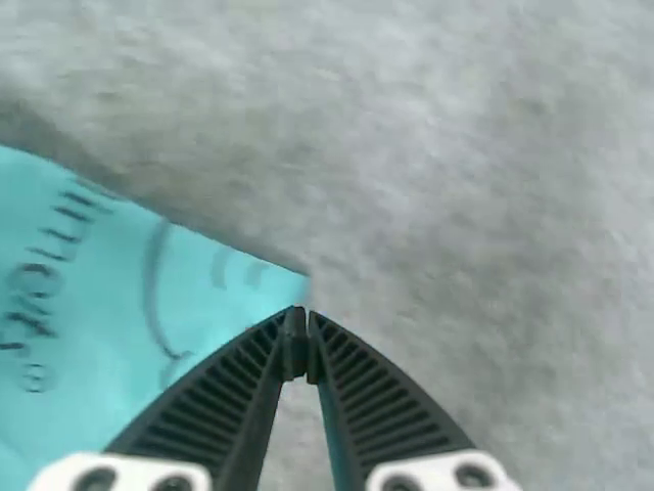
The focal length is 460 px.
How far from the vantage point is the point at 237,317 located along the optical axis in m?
0.19

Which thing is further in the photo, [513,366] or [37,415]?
[513,366]

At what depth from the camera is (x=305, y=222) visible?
19.6 cm

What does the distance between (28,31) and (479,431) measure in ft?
0.82

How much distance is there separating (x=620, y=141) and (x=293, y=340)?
191mm

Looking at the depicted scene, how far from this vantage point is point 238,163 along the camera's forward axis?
19.0 centimetres

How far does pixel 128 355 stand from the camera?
17.5 centimetres

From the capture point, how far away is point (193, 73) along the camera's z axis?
0.18 meters

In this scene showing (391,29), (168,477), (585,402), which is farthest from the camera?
(585,402)

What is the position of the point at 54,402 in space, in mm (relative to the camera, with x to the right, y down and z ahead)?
(-104, 57, 169)

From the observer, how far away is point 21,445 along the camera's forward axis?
16.7 centimetres

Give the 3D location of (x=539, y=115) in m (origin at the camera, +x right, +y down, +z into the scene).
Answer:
(0.092, -0.060, 0.211)

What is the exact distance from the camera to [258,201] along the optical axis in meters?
0.19

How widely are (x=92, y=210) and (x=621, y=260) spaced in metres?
0.23

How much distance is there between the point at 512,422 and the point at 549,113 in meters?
0.14

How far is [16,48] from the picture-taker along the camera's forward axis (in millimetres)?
174

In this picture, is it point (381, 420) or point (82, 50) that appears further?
point (82, 50)

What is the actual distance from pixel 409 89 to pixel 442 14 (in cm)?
3.6

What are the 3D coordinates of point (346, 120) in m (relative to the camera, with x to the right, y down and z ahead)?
(0.004, -0.054, 0.196)

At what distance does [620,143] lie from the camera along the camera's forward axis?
21.8 cm

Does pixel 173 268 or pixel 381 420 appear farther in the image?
pixel 173 268

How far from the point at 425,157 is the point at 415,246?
1.55 inches

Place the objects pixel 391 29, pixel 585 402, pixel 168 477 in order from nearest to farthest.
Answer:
pixel 168 477, pixel 391 29, pixel 585 402
